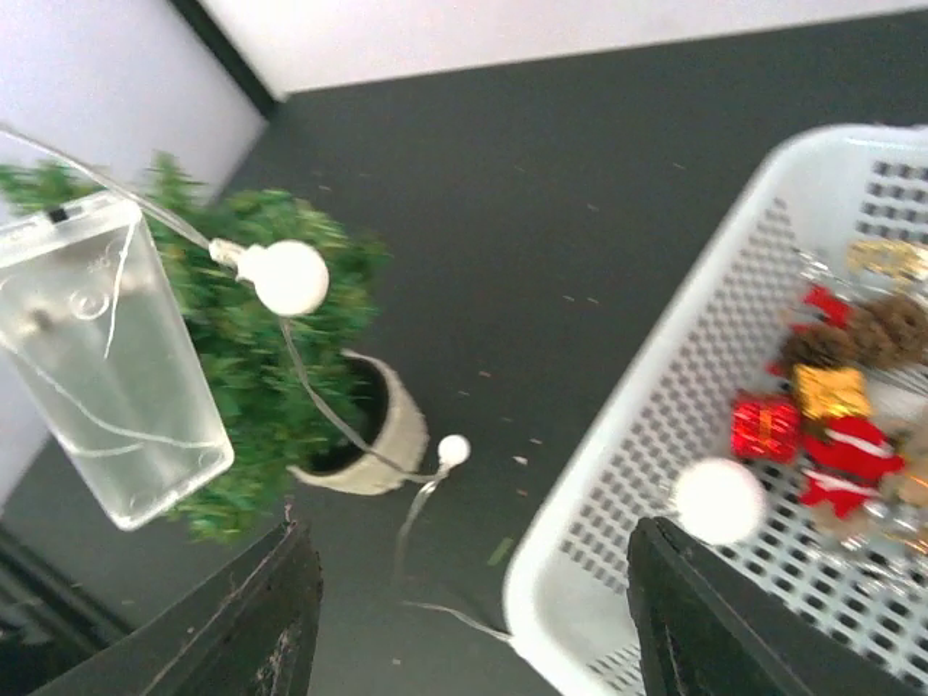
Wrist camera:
1. If the white ball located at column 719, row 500 started tipping sideways toward the round white bulb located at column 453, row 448, which side of the white ball, left or right as the camera sees it, would need a brace?
left
2. Reading the image from its right edge, does the round white bulb come later than the white ball?
yes
3. In a list sorted by increasing x-coordinate, would an object exactly at the image centre come before or after the red gift box located at column 764, row 421?
before
